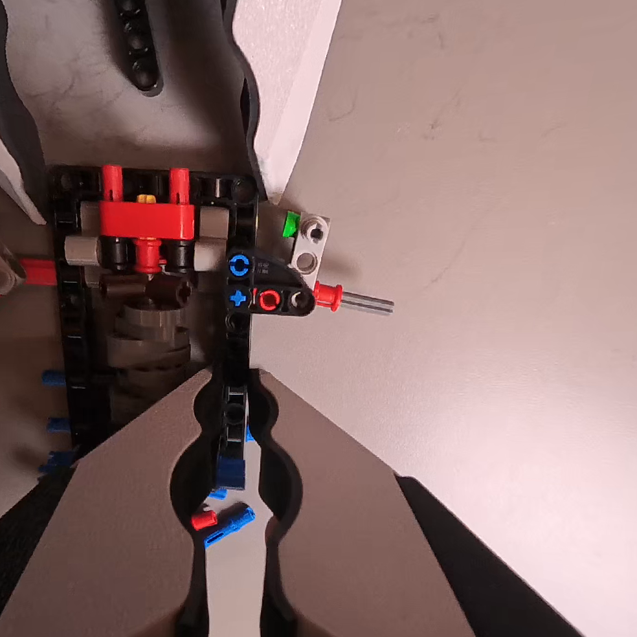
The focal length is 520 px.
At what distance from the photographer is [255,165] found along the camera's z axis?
0.133 m

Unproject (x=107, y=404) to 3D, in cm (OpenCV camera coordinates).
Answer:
(-6.5, 2.6, 14.9)

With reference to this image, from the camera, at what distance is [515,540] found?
19.0 centimetres

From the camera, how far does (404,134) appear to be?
0.528 ft

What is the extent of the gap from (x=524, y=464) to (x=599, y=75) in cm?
11.4

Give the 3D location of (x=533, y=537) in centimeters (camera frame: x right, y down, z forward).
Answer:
(7.6, 8.1, 19.1)

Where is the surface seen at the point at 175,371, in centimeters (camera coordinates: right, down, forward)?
(-4.1, 1.6, 14.1)

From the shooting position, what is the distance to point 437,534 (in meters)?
0.081

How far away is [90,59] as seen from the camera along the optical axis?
14.6 centimetres

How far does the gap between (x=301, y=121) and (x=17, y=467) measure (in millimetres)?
140

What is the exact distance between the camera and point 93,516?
0.076 m

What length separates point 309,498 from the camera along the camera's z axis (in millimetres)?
86

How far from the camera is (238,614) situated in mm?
182

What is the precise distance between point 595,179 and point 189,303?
0.120m

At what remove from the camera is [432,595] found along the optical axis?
2.74 inches
